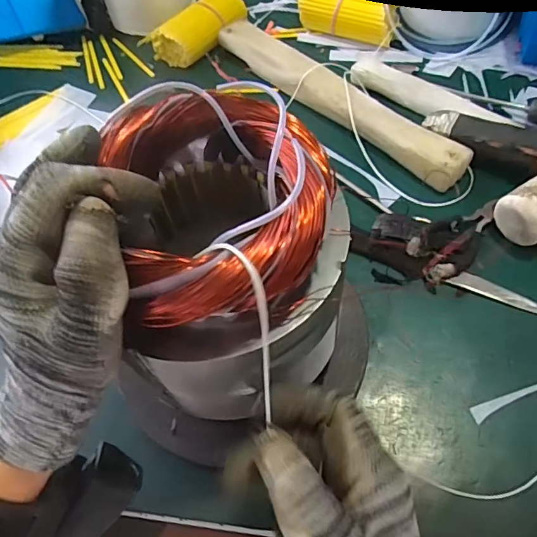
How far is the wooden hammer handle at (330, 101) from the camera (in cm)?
51.5
